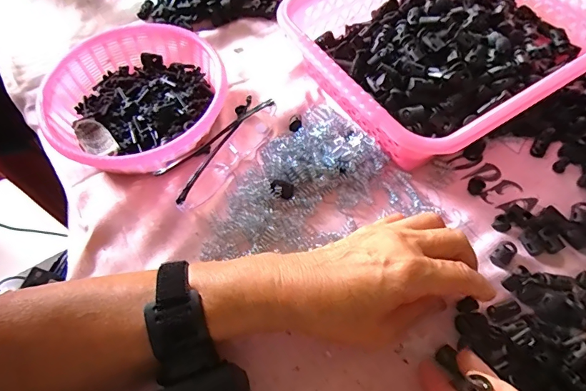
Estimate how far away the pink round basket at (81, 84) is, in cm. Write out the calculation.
Opposite edges: (37, 98), (226, 98)
Actual size ≈ 18.2 cm
Apparent size = 226 − 37 = 189 px
Focal length ≈ 410 px
Distance = focal length × actual size / apparent size = 410 × 18.2 / 189 = 39.5 cm
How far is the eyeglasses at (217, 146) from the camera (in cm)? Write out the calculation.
Opposite edges: (155, 176), (250, 96)
Actual size ≈ 11.4 cm
Apparent size = √((250 − 155)² + (176 − 96)²) = 124 px
Distance = focal length × actual size / apparent size = 410 × 11.4 / 124 = 37.7 cm
